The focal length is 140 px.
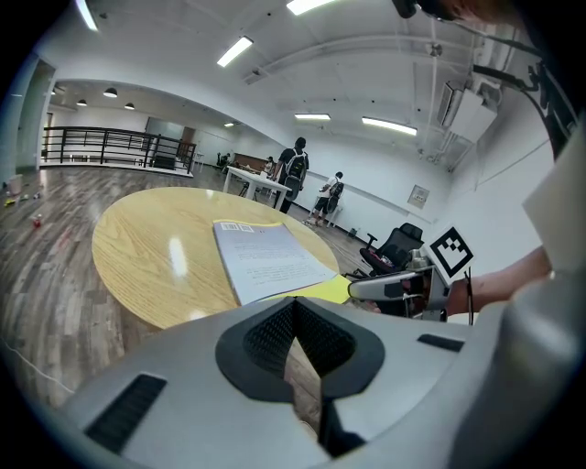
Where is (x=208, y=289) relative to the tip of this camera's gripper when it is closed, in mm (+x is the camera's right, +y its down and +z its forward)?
(-113, 17, 40)

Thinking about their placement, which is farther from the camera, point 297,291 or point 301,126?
point 301,126

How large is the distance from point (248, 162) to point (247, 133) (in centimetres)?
132.6

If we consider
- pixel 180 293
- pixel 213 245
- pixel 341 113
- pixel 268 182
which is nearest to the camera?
pixel 180 293

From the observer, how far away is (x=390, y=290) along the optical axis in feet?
0.571

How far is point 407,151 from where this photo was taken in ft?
9.699

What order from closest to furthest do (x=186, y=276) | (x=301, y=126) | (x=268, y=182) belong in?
(x=186, y=276)
(x=268, y=182)
(x=301, y=126)

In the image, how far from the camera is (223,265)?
19.4cm

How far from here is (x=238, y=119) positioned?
346.2 cm

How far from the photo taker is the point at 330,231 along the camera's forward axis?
3772 mm

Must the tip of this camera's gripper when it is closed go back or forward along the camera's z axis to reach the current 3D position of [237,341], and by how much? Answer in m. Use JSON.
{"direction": "back", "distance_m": 0.059}

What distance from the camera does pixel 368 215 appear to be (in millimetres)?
3925

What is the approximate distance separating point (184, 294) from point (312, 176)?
543.5 cm

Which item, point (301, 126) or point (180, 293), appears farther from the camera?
point (301, 126)

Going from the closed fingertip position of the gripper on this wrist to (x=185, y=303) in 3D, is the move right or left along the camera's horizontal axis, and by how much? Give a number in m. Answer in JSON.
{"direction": "left", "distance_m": 0.125}

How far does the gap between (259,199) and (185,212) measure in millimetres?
3787

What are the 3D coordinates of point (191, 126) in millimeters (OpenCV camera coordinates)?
(-3829, -4003, 3781)

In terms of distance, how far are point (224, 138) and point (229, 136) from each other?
20.6 cm

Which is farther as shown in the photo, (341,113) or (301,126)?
(301,126)

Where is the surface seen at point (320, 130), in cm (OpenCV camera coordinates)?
(102.2, -386.3, 451.1)

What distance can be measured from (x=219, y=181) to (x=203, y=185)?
116.9cm

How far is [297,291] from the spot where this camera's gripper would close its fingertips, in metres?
0.084

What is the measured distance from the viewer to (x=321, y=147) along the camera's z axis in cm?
460.2

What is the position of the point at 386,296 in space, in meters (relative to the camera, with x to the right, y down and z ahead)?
(0.141, 0.097, 0.175)

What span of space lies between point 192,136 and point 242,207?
6267 millimetres

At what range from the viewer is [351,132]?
3.740m

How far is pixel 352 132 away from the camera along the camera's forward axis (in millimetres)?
3723
